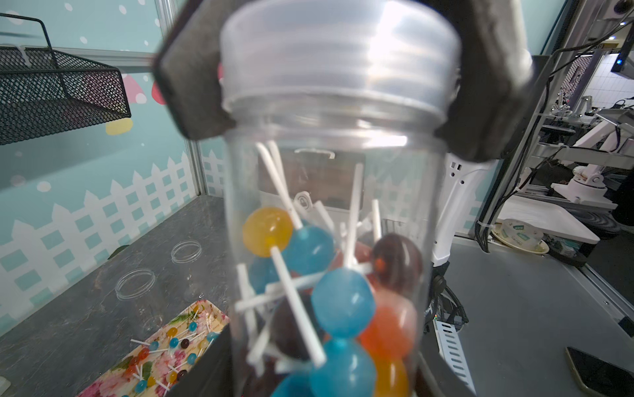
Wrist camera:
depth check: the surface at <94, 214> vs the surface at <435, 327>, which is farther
The surface at <94, 214>.

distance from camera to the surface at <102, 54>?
51.2 cm.

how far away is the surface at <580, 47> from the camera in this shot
43.4 cm.

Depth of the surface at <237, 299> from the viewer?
6.2 cm.

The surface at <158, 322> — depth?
44.0 cm.

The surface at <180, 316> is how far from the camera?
43.9 cm.

